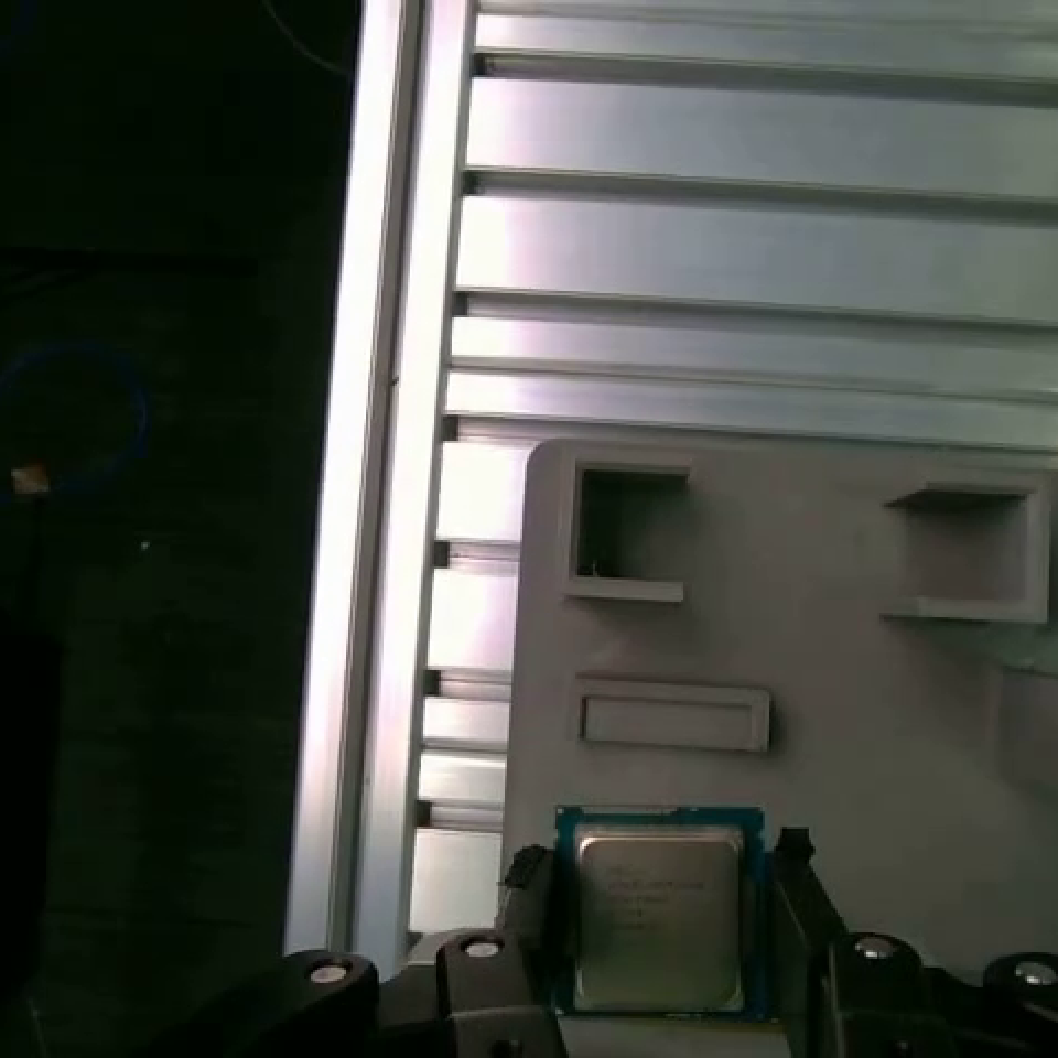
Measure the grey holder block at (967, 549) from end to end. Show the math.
Real size ≈ 3.7 cm
Opposite edges: (967, 477), (967, 618)
Size in pixels = 618 - 477 = 141 px
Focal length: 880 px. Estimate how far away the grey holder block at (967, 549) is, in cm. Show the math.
Distance from the camera = focal length * real size / size in pixels = 880 * 3.7 / 141 = 23.1 cm
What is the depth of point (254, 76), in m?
1.179
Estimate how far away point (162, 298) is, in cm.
116.1
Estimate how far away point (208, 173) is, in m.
1.172
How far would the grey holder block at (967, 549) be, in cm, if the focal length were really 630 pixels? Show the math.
Distance from the camera = focal length * real size / size in pixels = 630 * 3.7 / 141 = 16.5 cm
